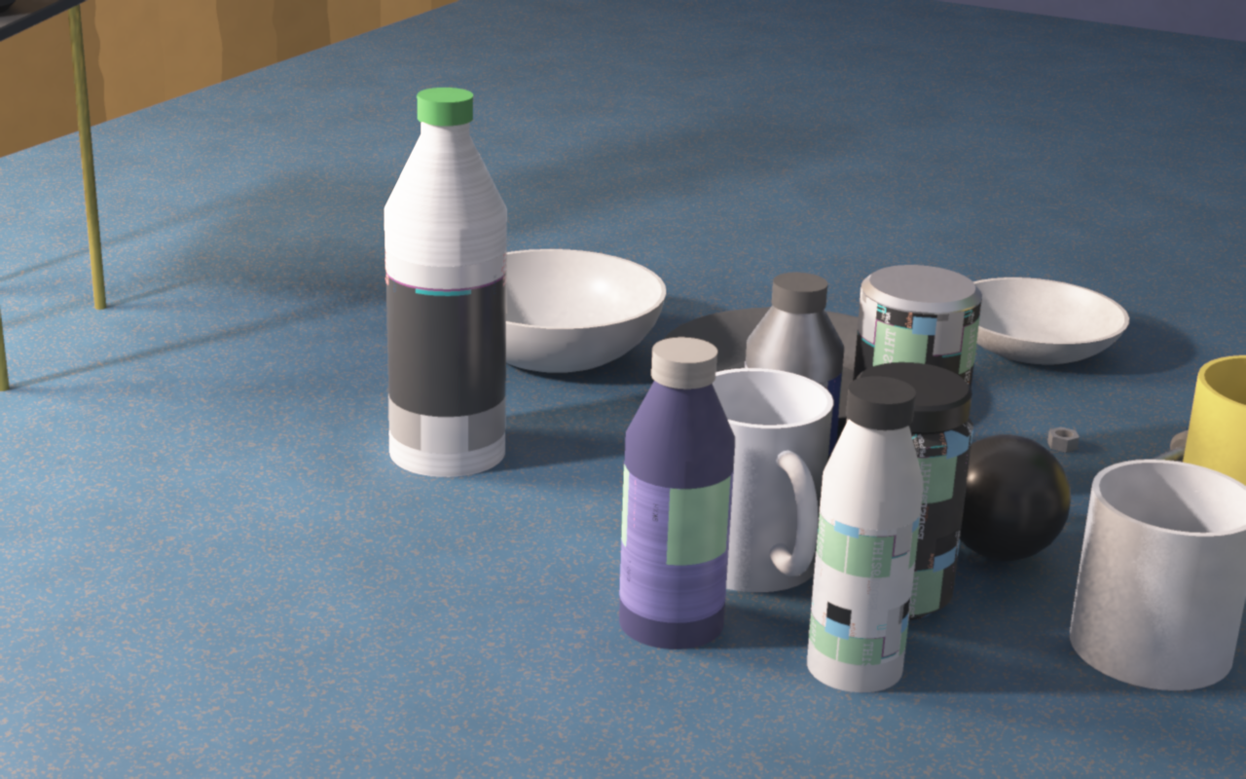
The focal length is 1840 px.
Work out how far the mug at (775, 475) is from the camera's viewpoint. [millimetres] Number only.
916
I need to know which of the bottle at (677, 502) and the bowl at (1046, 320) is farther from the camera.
bowl
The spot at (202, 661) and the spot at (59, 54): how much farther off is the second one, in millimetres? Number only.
2268
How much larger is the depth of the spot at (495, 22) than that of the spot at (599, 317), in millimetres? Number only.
825
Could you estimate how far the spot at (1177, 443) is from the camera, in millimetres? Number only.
1085
